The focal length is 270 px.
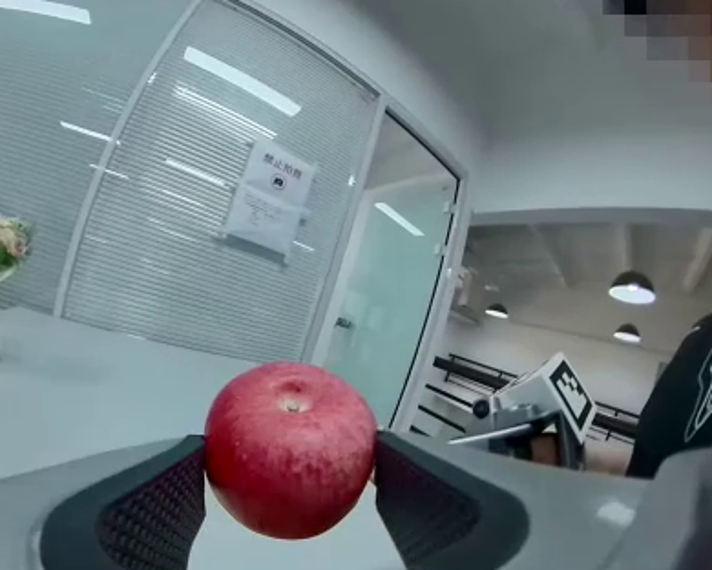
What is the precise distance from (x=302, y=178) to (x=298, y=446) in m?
1.32

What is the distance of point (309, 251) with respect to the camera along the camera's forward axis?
1.31 m

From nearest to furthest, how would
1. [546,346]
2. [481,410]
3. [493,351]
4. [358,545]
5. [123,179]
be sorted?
[481,410]
[358,545]
[123,179]
[546,346]
[493,351]

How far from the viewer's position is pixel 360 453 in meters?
0.08

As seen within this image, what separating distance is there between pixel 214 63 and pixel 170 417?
1385 millimetres

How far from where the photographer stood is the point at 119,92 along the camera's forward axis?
2.321 feet

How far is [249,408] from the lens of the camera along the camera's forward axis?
8.1cm

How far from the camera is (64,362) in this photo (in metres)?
0.42

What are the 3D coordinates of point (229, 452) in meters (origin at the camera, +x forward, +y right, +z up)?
(0.072, -0.038, -0.053)

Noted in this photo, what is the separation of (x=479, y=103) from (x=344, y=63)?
5.248 feet

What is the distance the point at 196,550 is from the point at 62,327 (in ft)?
2.87

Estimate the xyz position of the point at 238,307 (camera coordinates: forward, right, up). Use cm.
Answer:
(110.4, -50.3, -9.6)

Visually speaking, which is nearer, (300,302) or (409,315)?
(300,302)

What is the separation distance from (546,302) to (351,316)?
15.109 ft

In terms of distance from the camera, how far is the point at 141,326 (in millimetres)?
850

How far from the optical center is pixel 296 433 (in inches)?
2.98

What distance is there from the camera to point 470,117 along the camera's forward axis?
2185mm

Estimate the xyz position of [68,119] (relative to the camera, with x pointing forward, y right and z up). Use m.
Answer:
(0.599, -1.024, 0.659)

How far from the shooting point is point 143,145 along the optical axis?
804 mm

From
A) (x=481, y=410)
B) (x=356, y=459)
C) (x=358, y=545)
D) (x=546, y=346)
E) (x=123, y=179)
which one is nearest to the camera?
(x=356, y=459)

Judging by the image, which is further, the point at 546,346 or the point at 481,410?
the point at 546,346

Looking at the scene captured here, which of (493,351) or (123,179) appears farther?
(493,351)

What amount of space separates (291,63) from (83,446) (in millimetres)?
1663
